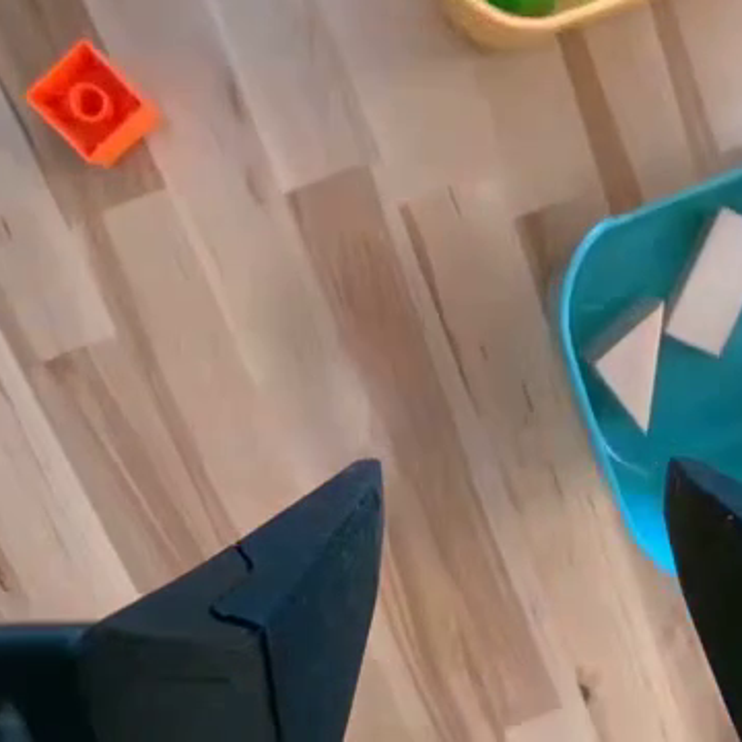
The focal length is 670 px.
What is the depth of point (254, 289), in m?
0.292
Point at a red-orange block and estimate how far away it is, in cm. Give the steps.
Location: (81, 95)
Edges: (64, 135), (122, 77)
Size in pixels = √((122 - 64)² + (135 - 77)²) = 82 px
Physical size ≈ 3.2 cm
Depth = focal length × physical size / size in pixels = 670 × 3.2 / 82 = 26.1 cm
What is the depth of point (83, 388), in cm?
29.0
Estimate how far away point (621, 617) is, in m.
0.348
